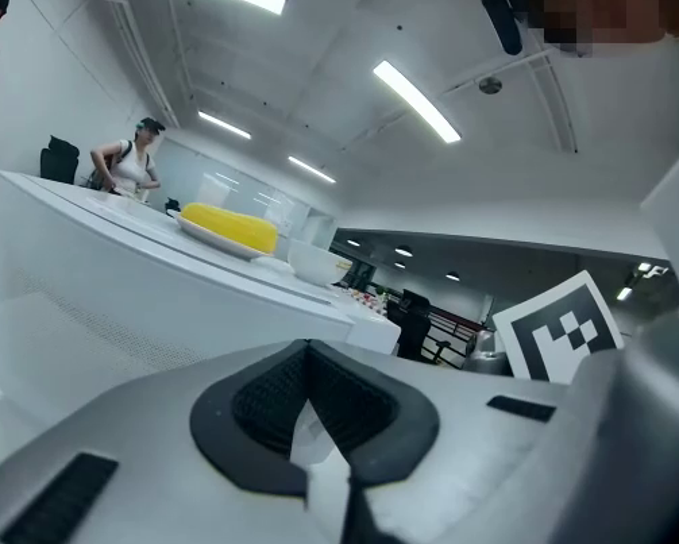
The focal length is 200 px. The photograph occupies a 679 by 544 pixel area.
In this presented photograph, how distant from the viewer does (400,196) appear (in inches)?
159.20

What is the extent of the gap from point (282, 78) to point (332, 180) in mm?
2465

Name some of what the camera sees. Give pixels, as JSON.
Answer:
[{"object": "microwave", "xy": [105, 290]}]

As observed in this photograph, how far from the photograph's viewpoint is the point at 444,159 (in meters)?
3.303

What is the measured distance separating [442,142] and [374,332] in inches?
158.01

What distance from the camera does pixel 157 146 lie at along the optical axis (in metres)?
3.212

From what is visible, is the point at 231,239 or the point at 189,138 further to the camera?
the point at 189,138

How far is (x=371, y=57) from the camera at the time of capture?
71.09 inches

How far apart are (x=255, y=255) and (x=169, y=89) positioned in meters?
5.448

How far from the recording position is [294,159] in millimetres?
4053

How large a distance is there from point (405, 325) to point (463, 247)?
553.4 centimetres

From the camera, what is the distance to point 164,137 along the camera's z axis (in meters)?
3.242

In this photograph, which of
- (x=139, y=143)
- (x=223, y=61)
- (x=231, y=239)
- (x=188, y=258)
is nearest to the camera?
(x=188, y=258)

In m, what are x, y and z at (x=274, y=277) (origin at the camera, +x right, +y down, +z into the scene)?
(-0.071, 0.007, 0.218)

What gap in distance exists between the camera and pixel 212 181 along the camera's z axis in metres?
4.044

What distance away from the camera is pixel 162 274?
0.114m

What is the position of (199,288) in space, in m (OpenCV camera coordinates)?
(-0.101, 0.015, 0.129)

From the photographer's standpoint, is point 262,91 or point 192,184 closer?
point 262,91
